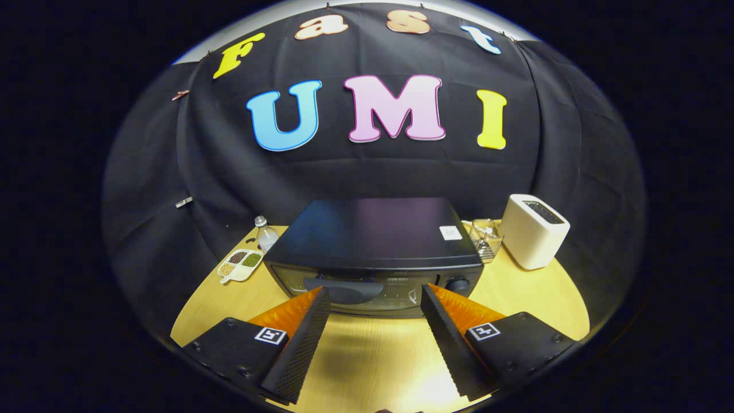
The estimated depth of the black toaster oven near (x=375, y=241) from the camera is 0.27 meters.
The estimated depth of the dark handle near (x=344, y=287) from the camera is 0.22 meters.
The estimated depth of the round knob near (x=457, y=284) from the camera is 0.22 meters.
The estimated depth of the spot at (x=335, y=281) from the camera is 0.23 meters.
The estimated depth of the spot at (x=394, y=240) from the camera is 0.27 meters.
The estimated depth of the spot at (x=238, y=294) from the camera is 0.37 meters.
